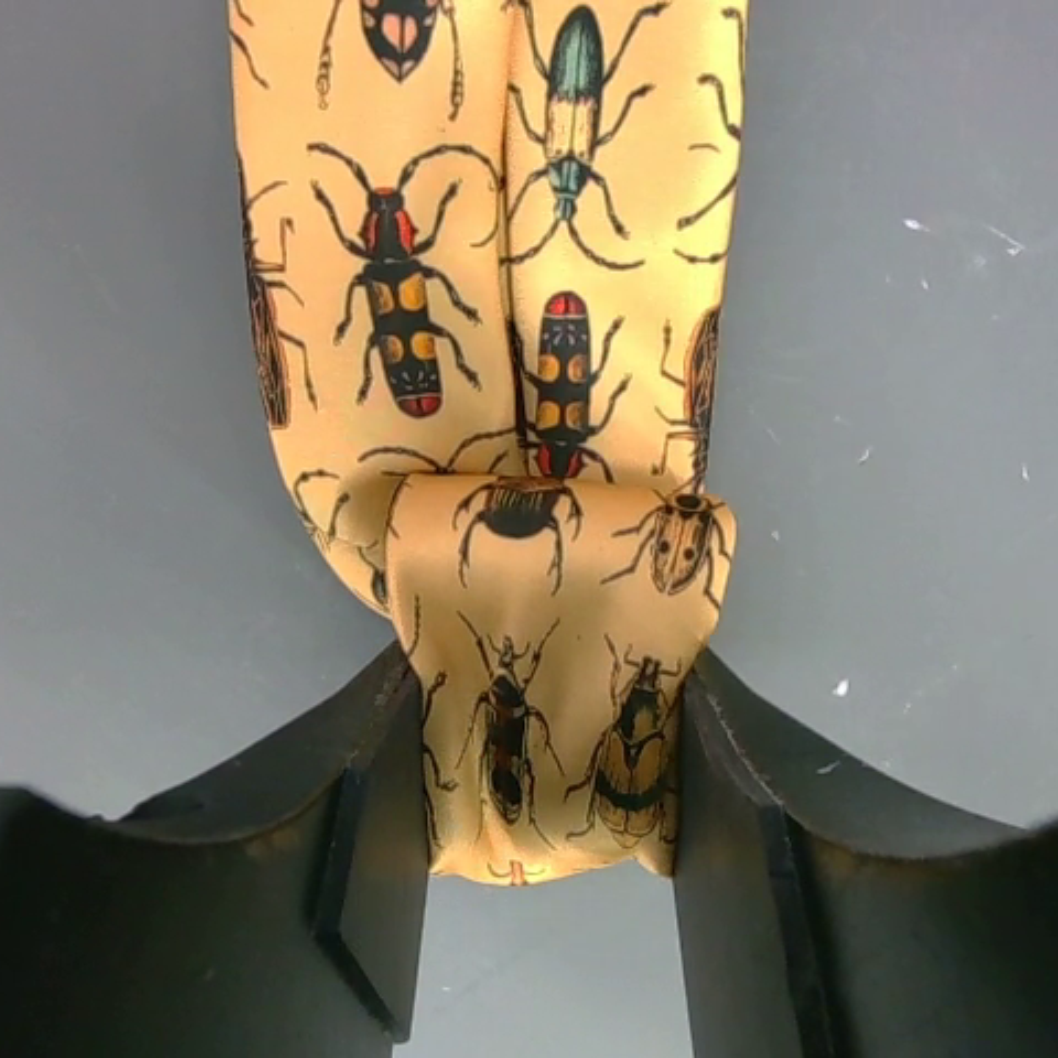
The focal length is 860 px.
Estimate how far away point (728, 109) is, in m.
0.103
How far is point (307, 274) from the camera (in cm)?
11.3
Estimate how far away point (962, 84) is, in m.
0.112
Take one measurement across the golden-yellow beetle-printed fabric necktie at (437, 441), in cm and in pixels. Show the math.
Real size ≈ 6.4 cm
Edge pixels: (274, 441), (706, 441)
Size in the image = 706 − 274 = 432 px
